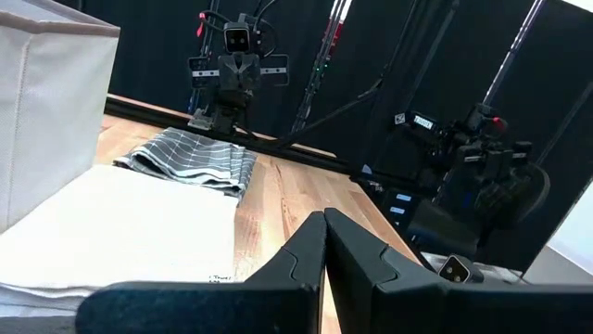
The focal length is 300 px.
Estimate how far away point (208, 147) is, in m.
0.624
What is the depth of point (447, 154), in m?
0.780
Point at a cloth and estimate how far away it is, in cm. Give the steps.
Location: (182, 157)
Edge pixels: (141, 146), (250, 174)
Size in pixels = √((250 − 141)² + (174 − 146)²) = 113 px
Physical size ≈ 18.6 cm
Depth = focal length × physical size ÷ size in pixels = 300 × 18.6 ÷ 113 = 49.4 cm
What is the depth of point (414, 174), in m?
0.851
